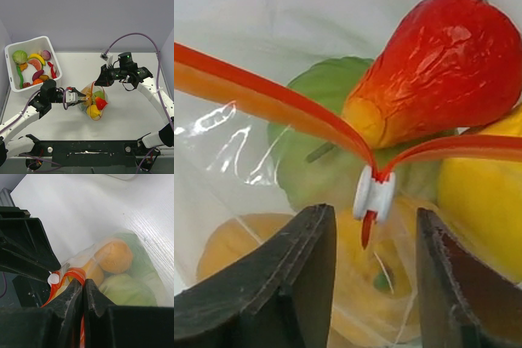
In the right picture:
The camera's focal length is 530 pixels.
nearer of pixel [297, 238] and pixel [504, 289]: Pixel [504, 289]
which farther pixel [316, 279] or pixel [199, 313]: Pixel [316, 279]
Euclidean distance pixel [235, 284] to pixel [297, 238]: 2.6cm
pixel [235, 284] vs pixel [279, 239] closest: Pixel [235, 284]
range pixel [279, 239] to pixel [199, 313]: 3.9cm
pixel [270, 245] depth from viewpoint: 11.1cm
